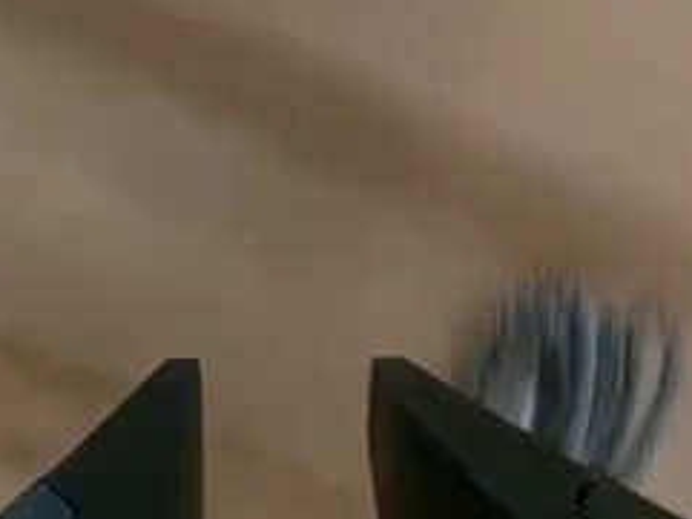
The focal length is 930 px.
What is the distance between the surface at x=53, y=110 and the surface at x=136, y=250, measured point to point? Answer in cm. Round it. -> 3 cm
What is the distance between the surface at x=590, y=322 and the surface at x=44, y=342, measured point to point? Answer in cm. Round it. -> 11 cm
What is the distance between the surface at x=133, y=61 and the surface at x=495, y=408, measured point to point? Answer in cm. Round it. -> 10 cm
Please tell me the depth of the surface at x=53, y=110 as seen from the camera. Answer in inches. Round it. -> 7 in from the camera.
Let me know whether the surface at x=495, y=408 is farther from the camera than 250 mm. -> No
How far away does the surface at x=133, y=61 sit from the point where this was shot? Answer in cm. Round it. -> Roughly 18 cm.
